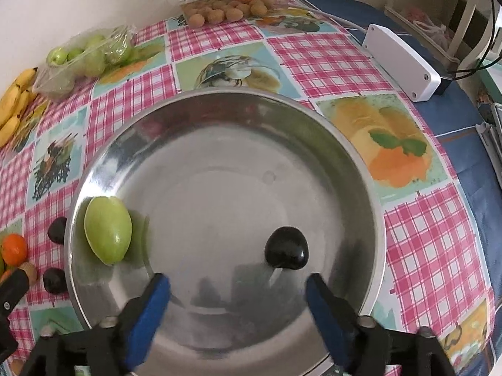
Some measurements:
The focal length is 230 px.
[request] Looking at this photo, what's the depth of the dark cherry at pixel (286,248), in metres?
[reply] 0.135m
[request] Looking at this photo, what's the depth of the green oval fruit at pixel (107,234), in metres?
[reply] 0.143m
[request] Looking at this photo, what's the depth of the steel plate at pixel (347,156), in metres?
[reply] 0.137m
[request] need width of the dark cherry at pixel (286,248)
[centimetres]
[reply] 2.8cm
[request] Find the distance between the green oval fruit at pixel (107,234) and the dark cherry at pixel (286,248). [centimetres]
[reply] 12.2cm
